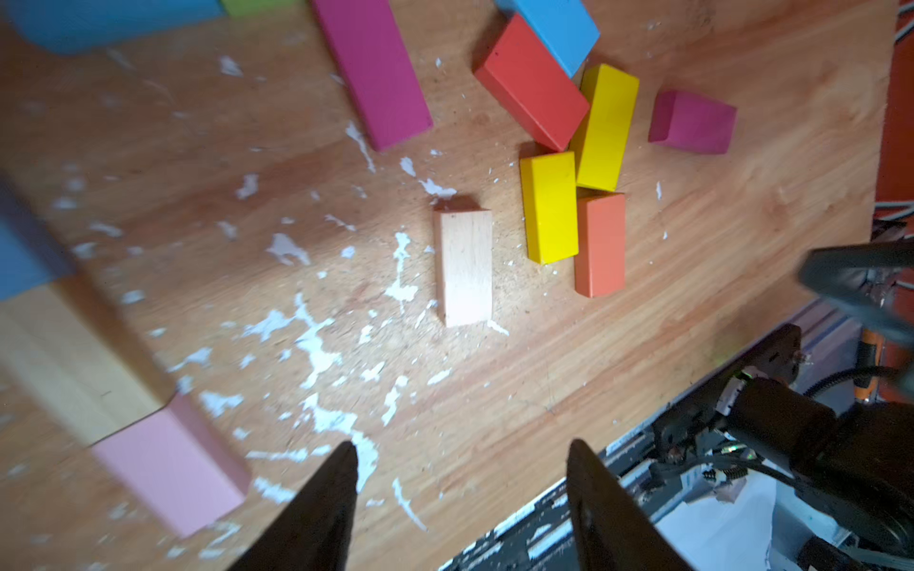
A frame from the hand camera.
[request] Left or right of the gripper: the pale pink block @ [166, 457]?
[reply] Left.
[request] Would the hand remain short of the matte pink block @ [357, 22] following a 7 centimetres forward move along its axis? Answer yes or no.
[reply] Yes
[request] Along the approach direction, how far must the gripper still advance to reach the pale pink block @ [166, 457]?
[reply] 31 millimetres forward.
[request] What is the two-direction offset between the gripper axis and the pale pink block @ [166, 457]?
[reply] 131 millimetres left, 43 millimetres down.
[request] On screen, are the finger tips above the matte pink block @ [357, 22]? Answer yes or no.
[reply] No.
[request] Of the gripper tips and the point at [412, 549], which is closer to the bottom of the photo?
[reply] The point at [412, 549].
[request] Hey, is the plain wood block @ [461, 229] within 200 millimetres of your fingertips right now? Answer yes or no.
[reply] Yes
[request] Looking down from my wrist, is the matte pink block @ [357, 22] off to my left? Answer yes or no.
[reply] Yes
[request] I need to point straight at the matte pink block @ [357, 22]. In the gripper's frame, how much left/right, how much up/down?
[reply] 43 millimetres left, 116 millimetres up.
